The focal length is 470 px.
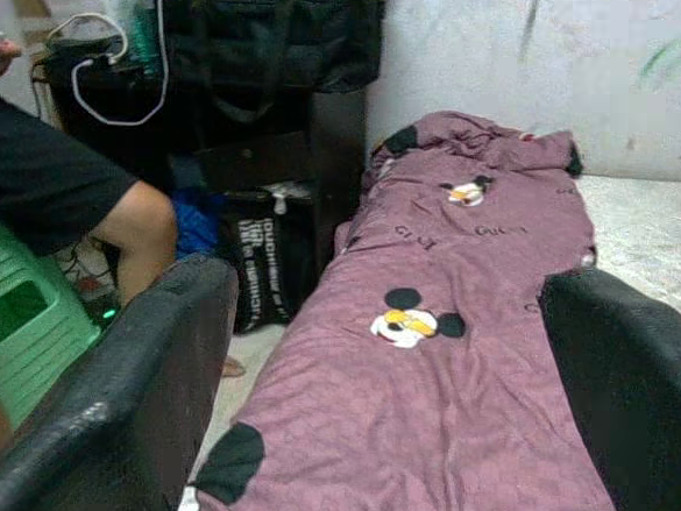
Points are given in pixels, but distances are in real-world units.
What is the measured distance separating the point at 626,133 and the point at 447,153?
0.44 m

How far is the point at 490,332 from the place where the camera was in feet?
2.00

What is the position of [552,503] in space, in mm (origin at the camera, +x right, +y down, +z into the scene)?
(187, 218, 406)

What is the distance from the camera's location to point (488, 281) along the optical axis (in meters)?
0.72

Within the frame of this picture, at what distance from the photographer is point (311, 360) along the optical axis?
60.1 cm

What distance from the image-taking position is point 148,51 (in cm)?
119.3

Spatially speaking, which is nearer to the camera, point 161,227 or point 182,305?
point 182,305

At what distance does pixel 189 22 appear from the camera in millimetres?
926

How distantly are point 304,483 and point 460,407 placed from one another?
186 mm

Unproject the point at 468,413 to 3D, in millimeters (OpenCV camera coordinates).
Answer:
(138, 171, 500)

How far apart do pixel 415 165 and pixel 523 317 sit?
1.911ft

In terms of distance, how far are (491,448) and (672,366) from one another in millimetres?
447

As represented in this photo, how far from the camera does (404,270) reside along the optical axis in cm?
77.6

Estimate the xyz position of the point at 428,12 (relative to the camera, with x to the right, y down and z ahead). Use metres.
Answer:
(0.221, -0.607, 1.163)

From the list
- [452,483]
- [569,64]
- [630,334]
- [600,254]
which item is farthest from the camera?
[569,64]

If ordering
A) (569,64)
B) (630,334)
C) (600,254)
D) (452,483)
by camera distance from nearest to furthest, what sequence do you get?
1. (630,334)
2. (452,483)
3. (600,254)
4. (569,64)

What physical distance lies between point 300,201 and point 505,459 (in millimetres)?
789

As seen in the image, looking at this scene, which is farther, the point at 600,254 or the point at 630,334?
the point at 600,254

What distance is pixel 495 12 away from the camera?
1113 mm

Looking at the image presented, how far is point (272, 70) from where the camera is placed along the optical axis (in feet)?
2.99

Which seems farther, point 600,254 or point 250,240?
point 250,240

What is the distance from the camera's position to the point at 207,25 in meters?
0.92

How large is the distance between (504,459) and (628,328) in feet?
1.43
